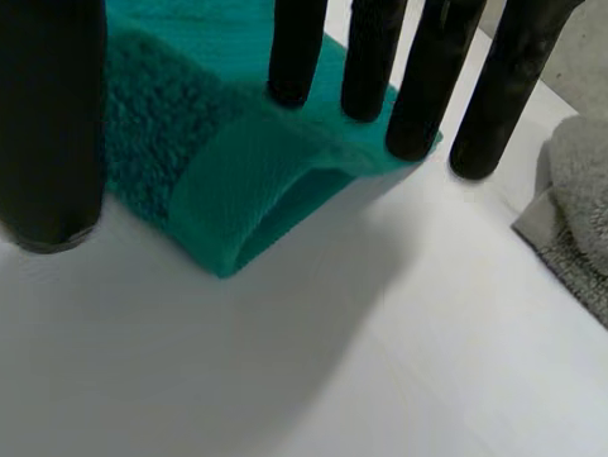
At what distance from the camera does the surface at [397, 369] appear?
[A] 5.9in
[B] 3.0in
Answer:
A
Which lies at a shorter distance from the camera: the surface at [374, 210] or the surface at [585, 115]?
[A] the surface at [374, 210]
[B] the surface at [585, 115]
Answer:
A
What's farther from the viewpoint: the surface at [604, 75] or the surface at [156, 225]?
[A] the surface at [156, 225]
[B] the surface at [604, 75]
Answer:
B
